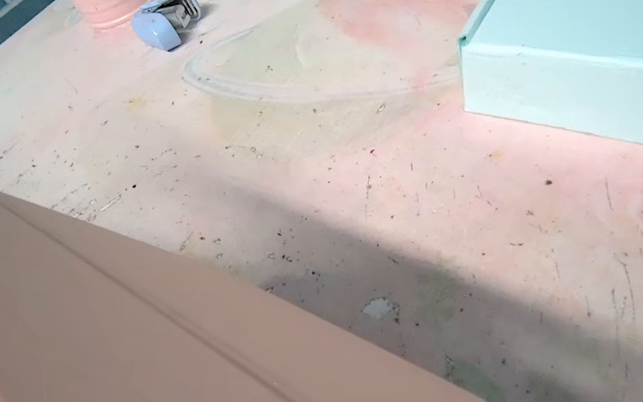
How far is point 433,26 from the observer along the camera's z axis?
358 millimetres

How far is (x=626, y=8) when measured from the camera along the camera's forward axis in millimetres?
243

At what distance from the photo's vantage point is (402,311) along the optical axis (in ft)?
0.74

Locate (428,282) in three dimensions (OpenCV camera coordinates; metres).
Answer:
(0.052, 0.038, 0.231)

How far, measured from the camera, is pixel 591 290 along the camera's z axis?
0.668 ft

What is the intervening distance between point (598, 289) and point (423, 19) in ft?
0.77

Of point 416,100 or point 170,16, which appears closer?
point 416,100

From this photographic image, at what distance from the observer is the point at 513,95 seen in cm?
26.9

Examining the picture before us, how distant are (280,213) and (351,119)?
0.08m

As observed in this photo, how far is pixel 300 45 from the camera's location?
0.40m

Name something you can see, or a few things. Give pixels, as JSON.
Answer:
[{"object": "lid", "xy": [174, 367]}]

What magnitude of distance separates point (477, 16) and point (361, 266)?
0.15 meters

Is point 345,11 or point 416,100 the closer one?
point 416,100

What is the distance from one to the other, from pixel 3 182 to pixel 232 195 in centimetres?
21.8

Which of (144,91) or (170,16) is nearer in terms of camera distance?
(144,91)

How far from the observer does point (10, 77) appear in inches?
20.91

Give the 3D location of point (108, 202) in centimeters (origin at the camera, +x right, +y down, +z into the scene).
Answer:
(-14.7, 0.3, 35.0)

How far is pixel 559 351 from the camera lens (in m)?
0.19
